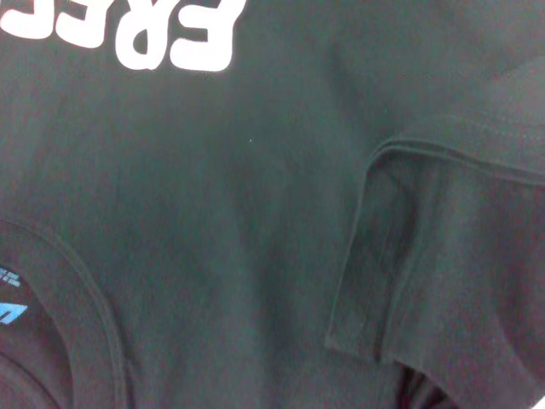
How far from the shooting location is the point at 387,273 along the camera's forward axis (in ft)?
0.693

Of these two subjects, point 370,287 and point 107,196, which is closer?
point 370,287

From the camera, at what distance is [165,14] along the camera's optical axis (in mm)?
275

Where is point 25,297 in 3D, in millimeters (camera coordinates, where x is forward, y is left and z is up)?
(265, 128, -47)

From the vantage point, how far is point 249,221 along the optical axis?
23.5 cm

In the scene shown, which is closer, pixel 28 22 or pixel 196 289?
pixel 196 289

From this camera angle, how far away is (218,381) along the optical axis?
0.224 m

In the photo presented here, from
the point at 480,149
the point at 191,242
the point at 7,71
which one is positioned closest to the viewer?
the point at 480,149

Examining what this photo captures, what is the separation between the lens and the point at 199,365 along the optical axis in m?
0.228

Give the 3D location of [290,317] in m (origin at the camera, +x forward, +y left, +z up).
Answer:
(0.221, -0.005, -0.048)

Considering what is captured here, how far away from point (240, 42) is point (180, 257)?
0.358 feet

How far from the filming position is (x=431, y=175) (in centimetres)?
21.0

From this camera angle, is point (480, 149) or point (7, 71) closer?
point (480, 149)

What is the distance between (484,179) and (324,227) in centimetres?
6.8

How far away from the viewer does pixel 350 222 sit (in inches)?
8.72

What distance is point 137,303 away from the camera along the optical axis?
244 millimetres

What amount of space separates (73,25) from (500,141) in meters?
0.238

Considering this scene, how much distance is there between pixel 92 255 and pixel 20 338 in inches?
2.15

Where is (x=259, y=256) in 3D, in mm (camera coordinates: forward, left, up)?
(230, 8, -23)

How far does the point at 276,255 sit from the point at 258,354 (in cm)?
4.3

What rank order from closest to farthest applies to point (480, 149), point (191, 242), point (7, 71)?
1. point (480, 149)
2. point (191, 242)
3. point (7, 71)

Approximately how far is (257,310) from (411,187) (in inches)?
3.31

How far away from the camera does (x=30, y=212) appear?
0.906 ft
